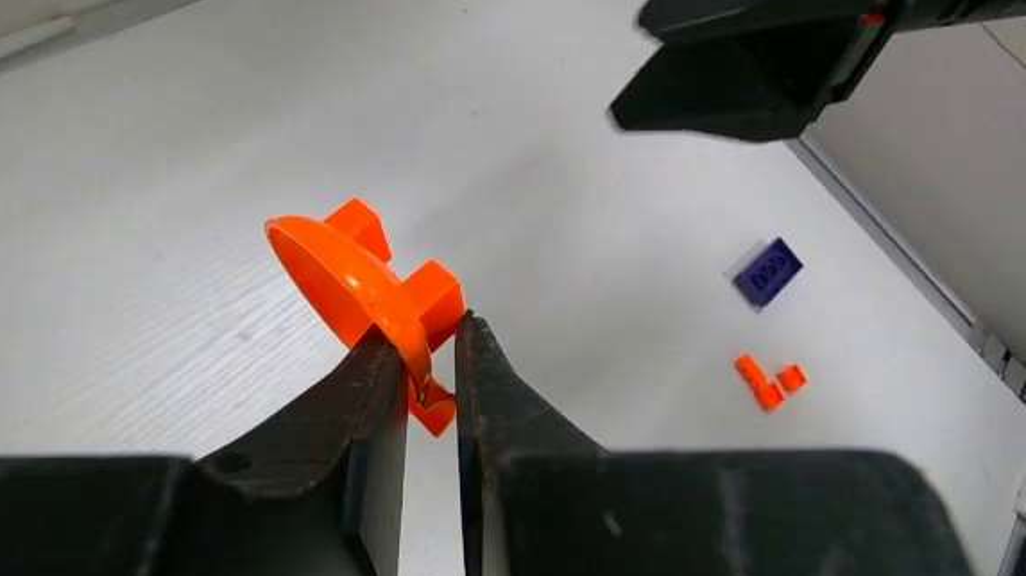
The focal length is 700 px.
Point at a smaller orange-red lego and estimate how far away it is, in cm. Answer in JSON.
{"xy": [765, 390], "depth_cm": 51.0}
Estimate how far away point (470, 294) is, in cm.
45.7
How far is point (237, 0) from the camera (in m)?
0.484
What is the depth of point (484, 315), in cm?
45.5
